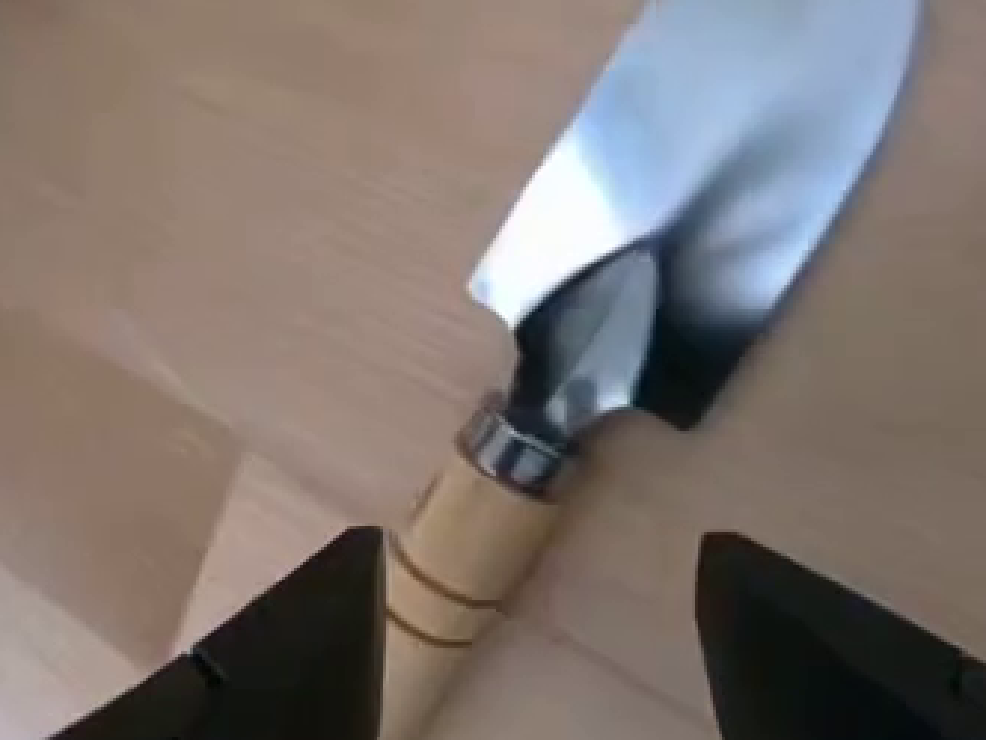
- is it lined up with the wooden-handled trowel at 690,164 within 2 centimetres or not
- no
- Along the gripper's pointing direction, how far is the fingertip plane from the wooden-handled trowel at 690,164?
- 2.7 centimetres
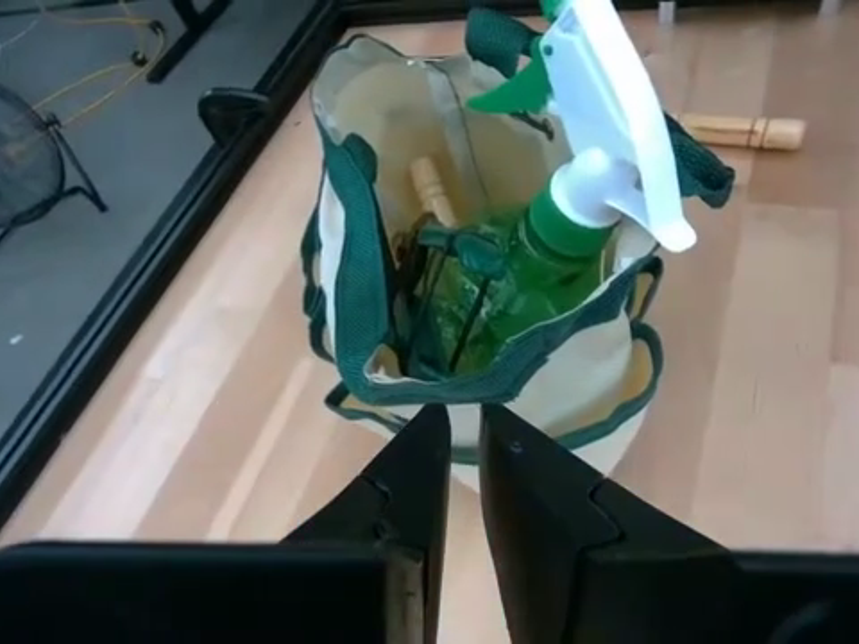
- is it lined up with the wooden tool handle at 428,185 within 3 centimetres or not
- yes
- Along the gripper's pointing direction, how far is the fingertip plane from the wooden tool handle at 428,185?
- 24.1 centimetres
